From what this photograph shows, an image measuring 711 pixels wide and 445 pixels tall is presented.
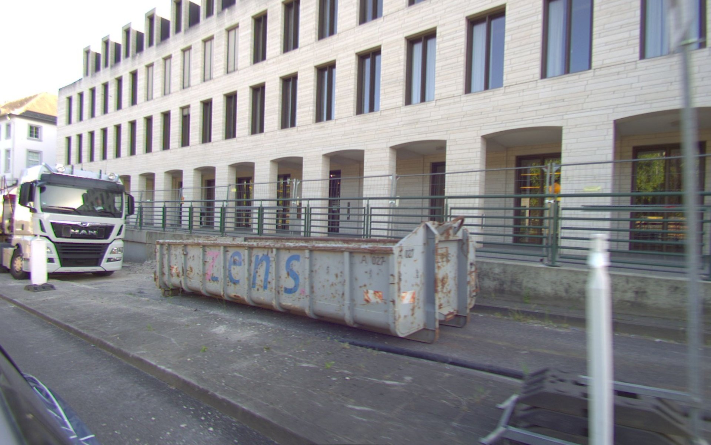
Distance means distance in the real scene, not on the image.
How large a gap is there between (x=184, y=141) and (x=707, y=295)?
25931mm

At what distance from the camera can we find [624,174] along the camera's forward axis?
1212 centimetres

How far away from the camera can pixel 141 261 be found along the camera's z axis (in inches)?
621

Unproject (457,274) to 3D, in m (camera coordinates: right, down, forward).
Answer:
(1.56, 0.75, 5.34)

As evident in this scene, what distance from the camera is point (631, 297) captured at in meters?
5.52

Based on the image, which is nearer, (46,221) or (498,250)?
(498,250)

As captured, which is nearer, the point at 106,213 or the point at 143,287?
the point at 143,287

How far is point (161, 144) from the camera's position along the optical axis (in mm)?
25863

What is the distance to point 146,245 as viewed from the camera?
15341mm

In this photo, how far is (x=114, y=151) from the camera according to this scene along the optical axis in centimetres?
3002

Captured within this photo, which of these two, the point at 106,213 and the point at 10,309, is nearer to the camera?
the point at 10,309

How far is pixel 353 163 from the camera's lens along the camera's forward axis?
62.4ft

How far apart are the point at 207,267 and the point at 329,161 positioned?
10.8 m

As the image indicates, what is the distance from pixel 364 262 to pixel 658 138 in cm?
1216

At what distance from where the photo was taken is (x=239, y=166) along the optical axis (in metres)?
21.6

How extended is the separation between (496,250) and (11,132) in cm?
5643

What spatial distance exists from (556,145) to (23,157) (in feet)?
178

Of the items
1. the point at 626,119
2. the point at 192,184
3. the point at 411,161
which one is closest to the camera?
the point at 626,119

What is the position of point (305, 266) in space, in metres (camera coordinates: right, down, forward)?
(-0.63, 0.62, 5.25)

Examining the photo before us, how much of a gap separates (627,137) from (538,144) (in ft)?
8.67

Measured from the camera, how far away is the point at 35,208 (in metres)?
10.5

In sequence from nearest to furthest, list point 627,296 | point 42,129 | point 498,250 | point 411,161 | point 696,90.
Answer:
point 696,90 → point 627,296 → point 498,250 → point 411,161 → point 42,129

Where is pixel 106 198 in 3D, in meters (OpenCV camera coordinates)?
(-8.87, -0.80, 13.46)
